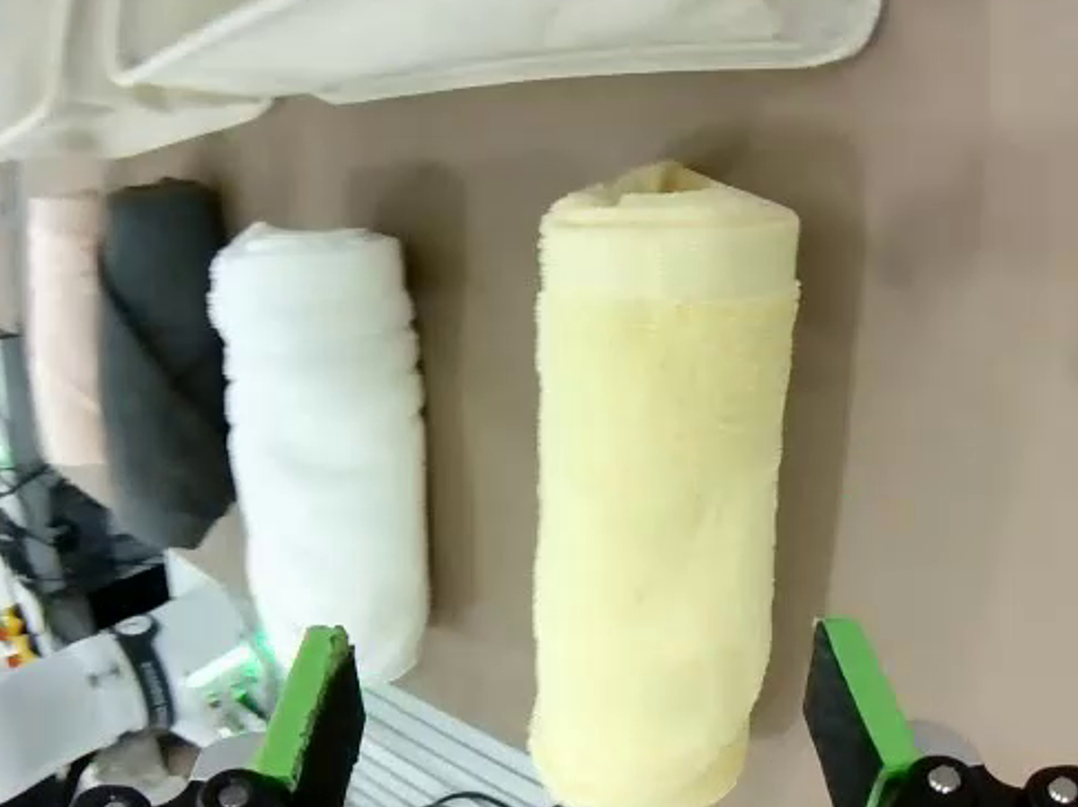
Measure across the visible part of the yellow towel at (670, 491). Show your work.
Actual span ≈ 7.4 cm
Endpoints: (537, 489), (776, 493)
Span in the image = sqrt((776 - 537)^2 + (493 - 489)^2) = 239 px
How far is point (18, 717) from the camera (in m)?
0.575
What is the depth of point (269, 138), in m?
0.400
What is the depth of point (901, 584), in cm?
25.6
